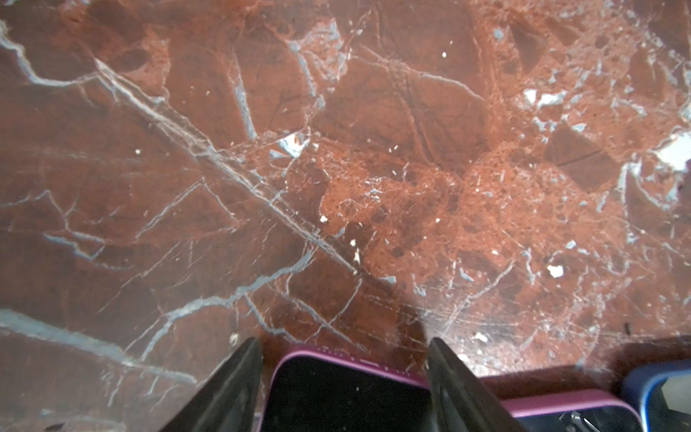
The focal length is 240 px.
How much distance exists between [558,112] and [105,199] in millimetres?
200

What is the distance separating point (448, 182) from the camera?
10.5 cm

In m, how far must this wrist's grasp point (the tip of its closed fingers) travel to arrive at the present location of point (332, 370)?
0.009

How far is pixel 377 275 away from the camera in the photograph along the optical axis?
0.102 m

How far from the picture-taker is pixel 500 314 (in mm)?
102

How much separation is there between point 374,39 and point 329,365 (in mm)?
132

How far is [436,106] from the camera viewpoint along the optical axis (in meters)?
0.107

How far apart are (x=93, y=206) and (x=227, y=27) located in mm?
92

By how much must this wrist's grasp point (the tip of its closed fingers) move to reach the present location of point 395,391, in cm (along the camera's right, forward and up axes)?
(2.0, 0.1, -1.5)

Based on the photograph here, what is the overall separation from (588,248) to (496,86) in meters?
0.078

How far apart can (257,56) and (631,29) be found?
0.568 feet

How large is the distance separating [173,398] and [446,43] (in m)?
0.182

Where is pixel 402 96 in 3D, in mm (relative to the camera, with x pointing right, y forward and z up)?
(26, 107, 49)

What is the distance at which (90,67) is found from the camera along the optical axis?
0.343 feet

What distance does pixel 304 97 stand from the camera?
0.106 meters

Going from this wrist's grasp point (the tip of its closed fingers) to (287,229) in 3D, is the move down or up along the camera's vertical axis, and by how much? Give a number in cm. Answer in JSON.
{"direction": "up", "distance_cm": 4.4}

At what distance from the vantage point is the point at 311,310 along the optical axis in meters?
0.100

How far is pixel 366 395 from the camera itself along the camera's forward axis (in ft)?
0.313

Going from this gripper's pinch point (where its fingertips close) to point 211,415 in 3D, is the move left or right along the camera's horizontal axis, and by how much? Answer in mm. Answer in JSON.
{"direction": "left", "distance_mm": 35}

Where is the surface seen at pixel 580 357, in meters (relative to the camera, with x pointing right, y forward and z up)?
(0.100, 0.101, -0.056)

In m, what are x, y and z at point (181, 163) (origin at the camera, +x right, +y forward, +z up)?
(-0.069, 0.103, 0.020)

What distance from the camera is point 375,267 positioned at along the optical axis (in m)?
0.102
